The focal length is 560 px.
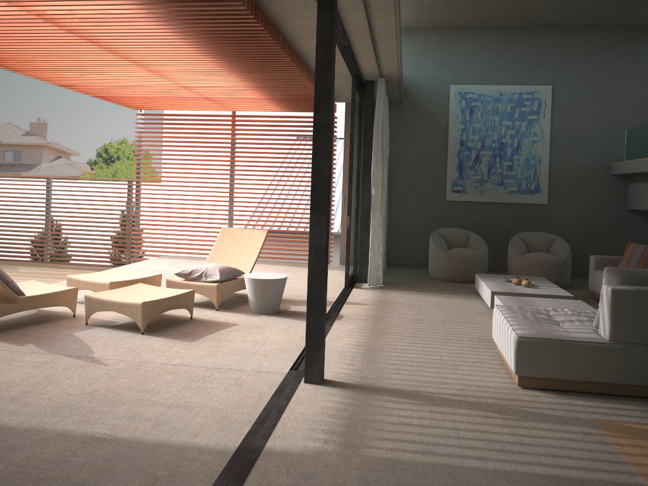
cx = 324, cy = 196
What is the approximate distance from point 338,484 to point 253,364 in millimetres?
1836

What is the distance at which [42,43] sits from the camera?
19.4 feet

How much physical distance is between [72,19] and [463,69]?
684 cm

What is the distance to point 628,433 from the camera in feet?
10.4

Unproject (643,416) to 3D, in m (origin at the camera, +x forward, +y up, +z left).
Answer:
(3.45, -1.36, -1.97)

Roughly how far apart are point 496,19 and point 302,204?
4.64 m

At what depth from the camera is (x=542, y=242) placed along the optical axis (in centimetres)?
876

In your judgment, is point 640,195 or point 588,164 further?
point 588,164

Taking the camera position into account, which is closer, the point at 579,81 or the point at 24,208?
the point at 579,81

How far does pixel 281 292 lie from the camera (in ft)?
19.8

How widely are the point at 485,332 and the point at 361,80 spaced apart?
407 centimetres

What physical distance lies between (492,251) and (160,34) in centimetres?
686

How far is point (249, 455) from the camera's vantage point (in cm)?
275

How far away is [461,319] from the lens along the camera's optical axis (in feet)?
19.6

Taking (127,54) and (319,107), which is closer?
(319,107)

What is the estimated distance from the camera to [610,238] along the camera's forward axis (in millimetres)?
9563

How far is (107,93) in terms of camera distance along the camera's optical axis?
892 cm

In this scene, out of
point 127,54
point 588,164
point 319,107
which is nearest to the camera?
point 319,107

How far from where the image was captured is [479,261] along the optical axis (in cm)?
853

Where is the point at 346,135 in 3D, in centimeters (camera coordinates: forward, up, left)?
(1021, 110, -41)

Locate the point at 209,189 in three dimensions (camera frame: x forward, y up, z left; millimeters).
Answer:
(19564, 229, 3996)

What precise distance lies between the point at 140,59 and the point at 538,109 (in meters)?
6.68

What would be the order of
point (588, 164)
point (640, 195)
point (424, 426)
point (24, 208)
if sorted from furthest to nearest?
point (24, 208) → point (588, 164) → point (640, 195) → point (424, 426)
